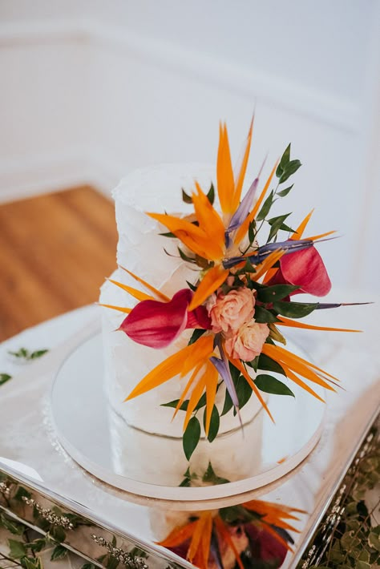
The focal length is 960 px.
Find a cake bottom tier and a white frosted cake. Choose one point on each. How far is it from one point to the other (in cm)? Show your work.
Cake bottom tier: pixel (138, 366), depth ~ 119.1 cm
White frosted cake: pixel (165, 280), depth ~ 113.1 cm
Gap in the image plane ~ 11.2 cm
Depth gap = 119.1 - 113.1 = 6.0 cm
Straight-line distance = sqrt(gap in the image plane**2 + depth gap**2) = sqrt(11.2**2 + 6.0**2) = 12.7 cm
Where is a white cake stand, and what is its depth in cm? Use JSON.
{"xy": [167, 453], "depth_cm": 120.7}
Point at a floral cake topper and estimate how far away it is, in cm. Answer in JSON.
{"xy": [233, 296], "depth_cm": 105.5}
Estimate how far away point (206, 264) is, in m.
1.072
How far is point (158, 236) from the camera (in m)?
1.109
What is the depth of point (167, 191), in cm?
113.7
